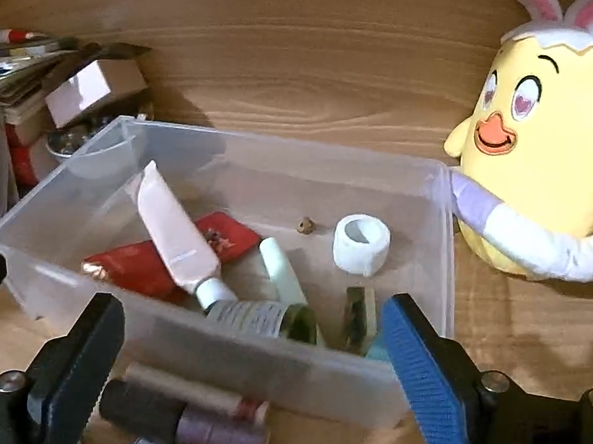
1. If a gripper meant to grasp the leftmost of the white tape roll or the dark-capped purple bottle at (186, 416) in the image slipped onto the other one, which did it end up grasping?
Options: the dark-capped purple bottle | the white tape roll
the white tape roll
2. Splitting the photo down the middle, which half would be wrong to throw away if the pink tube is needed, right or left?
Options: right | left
left
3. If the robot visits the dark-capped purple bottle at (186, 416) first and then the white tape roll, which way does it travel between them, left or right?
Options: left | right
right
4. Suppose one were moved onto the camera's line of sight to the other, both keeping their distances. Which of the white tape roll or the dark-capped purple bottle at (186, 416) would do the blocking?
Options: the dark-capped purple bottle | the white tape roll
the dark-capped purple bottle
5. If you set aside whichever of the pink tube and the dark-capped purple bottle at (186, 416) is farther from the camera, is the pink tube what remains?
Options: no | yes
no
